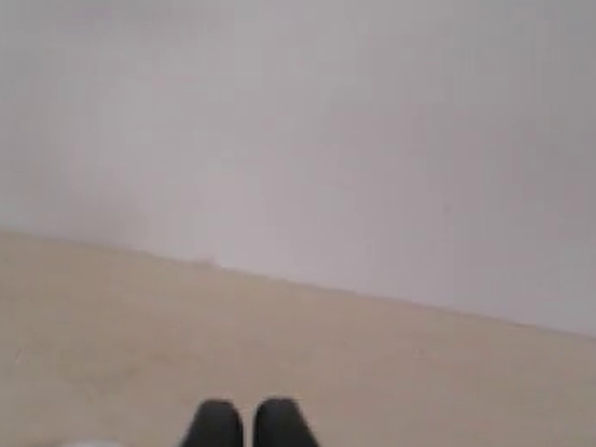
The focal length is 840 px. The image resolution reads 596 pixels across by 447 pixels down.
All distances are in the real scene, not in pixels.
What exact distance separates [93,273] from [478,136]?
1.183 ft

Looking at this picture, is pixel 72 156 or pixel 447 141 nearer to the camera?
pixel 447 141

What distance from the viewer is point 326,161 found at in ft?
2.286

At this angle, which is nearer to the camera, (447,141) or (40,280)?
(447,141)

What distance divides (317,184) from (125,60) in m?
0.190

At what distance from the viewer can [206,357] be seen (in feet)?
2.181

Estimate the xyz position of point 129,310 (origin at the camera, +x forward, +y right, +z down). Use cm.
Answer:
(71.2, -14.4, 7.4)

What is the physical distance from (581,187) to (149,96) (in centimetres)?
35.3

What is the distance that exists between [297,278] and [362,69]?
0.208 metres

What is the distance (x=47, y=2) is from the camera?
0.688 meters

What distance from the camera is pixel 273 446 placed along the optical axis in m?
0.099

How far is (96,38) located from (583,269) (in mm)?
438

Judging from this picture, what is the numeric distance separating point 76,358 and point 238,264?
0.597 ft

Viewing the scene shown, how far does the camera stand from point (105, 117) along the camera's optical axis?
728mm

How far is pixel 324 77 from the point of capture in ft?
2.169

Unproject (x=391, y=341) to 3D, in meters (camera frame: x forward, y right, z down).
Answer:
(0.701, 0.077, 0.098)

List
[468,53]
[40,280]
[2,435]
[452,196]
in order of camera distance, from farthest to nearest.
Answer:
[40,280]
[452,196]
[468,53]
[2,435]

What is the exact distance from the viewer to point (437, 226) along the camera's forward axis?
70.2cm

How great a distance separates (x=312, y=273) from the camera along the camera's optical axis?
0.756 metres

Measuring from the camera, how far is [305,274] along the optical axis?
758mm

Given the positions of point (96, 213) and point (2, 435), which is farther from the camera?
point (96, 213)

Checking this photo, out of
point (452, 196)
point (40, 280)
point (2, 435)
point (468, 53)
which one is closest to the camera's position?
point (2, 435)

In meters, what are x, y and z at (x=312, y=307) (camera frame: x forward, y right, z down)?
(0.737, 0.013, 0.073)
